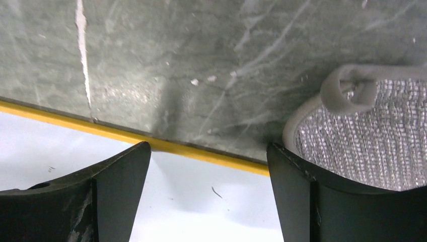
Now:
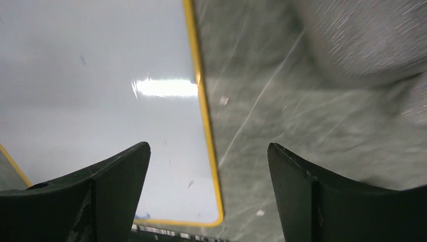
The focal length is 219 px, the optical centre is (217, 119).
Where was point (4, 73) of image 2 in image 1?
out of view
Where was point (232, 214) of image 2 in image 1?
out of view
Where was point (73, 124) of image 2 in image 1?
hidden
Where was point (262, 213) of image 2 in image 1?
out of view
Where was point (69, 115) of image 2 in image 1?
hidden
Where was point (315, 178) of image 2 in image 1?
on the gripper
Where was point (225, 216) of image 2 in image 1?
out of view
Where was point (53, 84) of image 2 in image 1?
hidden
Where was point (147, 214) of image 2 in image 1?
out of view
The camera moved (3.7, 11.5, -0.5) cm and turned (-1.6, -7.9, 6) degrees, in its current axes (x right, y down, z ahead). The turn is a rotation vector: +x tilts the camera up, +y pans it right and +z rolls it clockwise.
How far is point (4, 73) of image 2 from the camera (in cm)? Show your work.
Match in image 1: out of view, so can't triangulate
Depth ~ 22.2 cm
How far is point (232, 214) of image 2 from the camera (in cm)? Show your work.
Match in image 1: out of view, so can't triangulate
Depth ~ 28.3 cm
